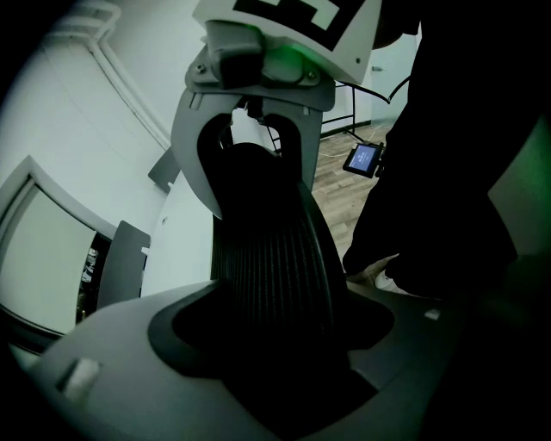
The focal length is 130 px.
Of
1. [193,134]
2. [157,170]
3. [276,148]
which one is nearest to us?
[193,134]

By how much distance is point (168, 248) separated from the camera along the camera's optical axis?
61.9cm

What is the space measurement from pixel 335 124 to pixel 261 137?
123.4 cm

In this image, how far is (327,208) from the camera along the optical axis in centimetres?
128.4

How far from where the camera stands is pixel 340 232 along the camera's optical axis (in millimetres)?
1128

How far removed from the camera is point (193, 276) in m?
0.478

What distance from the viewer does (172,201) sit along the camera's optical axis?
875 millimetres

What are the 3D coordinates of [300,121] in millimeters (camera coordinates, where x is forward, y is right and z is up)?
(90, 21, 78)

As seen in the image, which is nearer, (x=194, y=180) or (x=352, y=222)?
(x=194, y=180)

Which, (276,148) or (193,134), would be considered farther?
(276,148)

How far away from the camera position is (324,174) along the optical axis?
60.14 inches

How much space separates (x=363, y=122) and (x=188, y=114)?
2.896 meters

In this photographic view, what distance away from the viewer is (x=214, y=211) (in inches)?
4.45

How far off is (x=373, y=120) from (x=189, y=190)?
304.0cm

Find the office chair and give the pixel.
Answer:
[275, 259]

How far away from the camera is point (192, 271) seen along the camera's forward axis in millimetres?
491

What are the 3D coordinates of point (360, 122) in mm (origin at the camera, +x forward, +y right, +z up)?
(1758, 1533, 1702)

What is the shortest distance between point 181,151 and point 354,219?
1344 mm
